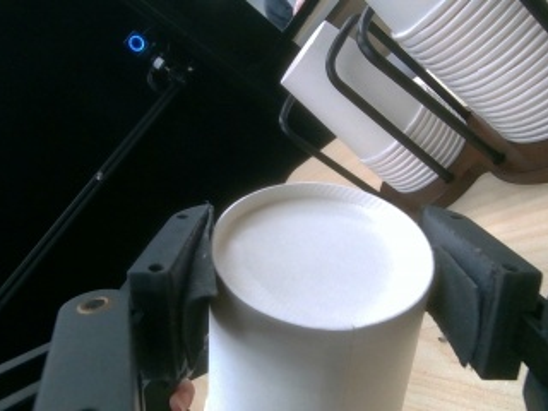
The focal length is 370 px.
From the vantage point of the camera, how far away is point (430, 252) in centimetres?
8.6

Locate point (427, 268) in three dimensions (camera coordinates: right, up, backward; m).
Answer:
(0.034, -0.014, -0.083)

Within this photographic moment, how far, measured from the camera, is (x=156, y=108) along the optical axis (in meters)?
1.111

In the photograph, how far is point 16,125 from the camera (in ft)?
3.101

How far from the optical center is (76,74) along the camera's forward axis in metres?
1.019

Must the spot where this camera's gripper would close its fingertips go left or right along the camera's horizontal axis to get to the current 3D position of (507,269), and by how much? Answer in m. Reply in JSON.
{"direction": "right", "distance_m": 0.033}

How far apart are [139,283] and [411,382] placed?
0.632 ft

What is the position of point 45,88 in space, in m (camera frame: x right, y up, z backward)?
(-0.599, 0.308, -0.981)

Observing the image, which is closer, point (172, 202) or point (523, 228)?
point (523, 228)

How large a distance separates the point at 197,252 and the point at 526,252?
0.595ft

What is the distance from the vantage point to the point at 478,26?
0.171 m

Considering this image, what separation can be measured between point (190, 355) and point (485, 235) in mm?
69

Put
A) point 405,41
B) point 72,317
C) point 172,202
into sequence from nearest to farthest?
point 72,317
point 405,41
point 172,202

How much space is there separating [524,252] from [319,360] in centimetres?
17.0

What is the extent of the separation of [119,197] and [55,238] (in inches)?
7.61

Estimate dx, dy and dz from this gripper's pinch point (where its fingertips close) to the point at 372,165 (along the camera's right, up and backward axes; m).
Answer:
(0.066, 0.038, -0.178)

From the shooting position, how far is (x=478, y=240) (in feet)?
0.259

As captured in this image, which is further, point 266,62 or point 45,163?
point 266,62

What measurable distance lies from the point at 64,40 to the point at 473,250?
120.0 centimetres

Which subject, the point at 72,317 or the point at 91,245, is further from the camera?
the point at 91,245

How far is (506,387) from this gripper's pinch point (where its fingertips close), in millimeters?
127

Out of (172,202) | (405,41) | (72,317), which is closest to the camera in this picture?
(72,317)

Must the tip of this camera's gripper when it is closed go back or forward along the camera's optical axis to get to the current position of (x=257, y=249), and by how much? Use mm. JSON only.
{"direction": "back", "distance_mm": 24}

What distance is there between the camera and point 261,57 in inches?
51.56

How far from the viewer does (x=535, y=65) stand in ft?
0.577

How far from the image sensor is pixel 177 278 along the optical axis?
2.77 inches

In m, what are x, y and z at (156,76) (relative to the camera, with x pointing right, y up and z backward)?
(-0.349, 0.386, -1.115)
